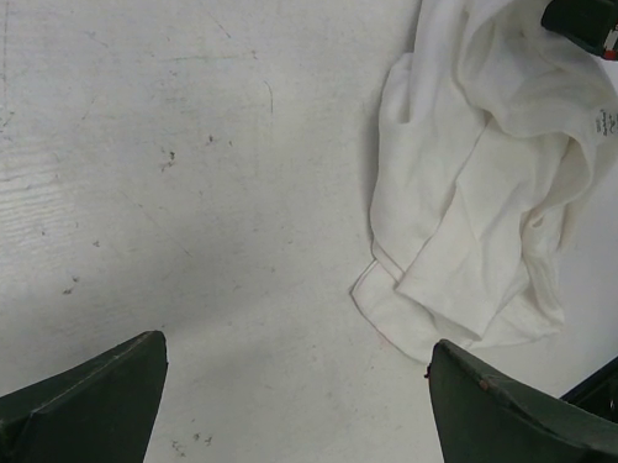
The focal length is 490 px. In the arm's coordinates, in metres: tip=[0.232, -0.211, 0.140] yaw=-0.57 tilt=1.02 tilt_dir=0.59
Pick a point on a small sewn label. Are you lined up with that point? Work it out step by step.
Small sewn label: at (614, 125)
Where the gripper would land if lowered vertically: (174, 324)
Offset right in the image ≈ 0.265 m
Offset up in the image ≈ 0.132 m
Image right, in the arm's axes = (cos(yaw), sin(yaw)) = (cos(-0.57), sin(-0.57)) = (0.842, -0.540)
Image up, in the arm's axes = (-sin(yaw), cos(yaw)) = (0.540, 0.842)
Move = offset right × image right + offset up × image up = 0.265 × (0.842, -0.540) + 0.132 × (0.540, 0.842) = (0.294, -0.032) m
Target = tip + move = (0.232, -0.211) + (0.294, -0.032) = (0.526, -0.243) m
Distance to move = √(0.294² + (-0.032)²) = 0.296 m
Lined up (within 0.02 m)? 0.296 ≥ 0.02, so no
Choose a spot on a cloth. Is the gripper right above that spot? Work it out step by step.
Cloth: at (496, 152)
Where the gripper would land if lowered vertically: (174, 324)
Offset right in the image ≈ 0.211 m
Offset up in the image ≈ 0.117 m
Image right, in the arm's axes = (cos(yaw), sin(yaw)) = (cos(-0.57), sin(-0.57)) = (0.842, -0.540)
Image up, in the arm's axes = (-sin(yaw), cos(yaw)) = (0.540, 0.842)
Move = offset right × image right + offset up × image up = 0.211 × (0.842, -0.540) + 0.117 × (0.540, 0.842) = (0.241, -0.015) m
Target = tip + move = (0.232, -0.211) + (0.241, -0.015) = (0.473, -0.226) m
Distance to move = √(0.241² + (-0.015)²) = 0.241 m
Lined up (within 0.02 m)? 0.241 ≥ 0.02, so no
